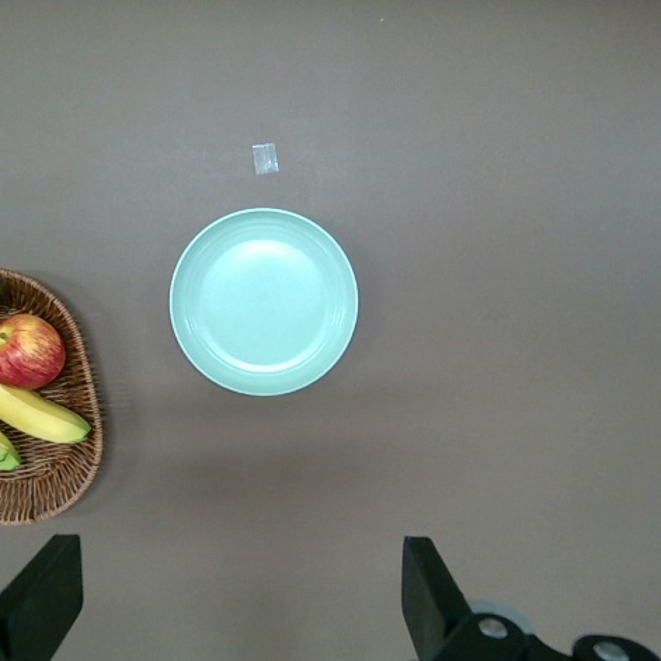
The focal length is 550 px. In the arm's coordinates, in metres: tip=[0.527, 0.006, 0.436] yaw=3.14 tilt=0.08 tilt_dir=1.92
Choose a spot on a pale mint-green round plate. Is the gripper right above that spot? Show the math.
Pale mint-green round plate: at (263, 286)
Going straight down, the gripper lands at: (257, 334)
Gap right in the picture ≈ 0.008 m
Gap up in the picture ≈ 0.051 m
Picture right, in the arm's axes = (cos(yaw), sin(yaw)) = (cos(3.14), sin(3.14)) = (-1.000, 0.002)
Picture up, in the arm's axes = (-sin(yaw), cos(yaw)) = (-0.002, -1.000)
Move = gap right · picture right + gap up · picture up = 0.008 · (-1.000, 0.002) + 0.051 · (-0.002, -1.000) = (-0.008, -0.051) m
Target = tip + move = (0.527, 0.006) + (-0.008, -0.051) = (0.519, -0.045) m
Distance to move = √((-0.008)² + (-0.051)²) = 0.052 m
Lined up (within 0.02 m)? 0.052 ≥ 0.02, so no
